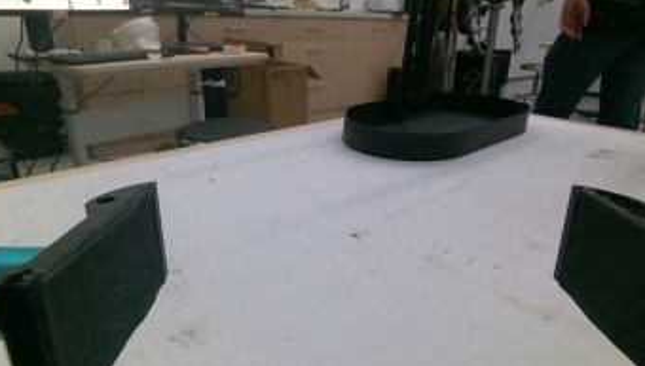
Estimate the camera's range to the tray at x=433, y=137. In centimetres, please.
42.0 centimetres

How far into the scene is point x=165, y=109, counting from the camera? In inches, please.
77.6 inches

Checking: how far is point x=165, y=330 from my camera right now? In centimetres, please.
19.3 centimetres

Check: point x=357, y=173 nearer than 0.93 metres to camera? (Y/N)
Y

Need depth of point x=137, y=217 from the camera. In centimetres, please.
8.2 centimetres

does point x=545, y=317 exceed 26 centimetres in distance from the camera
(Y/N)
N

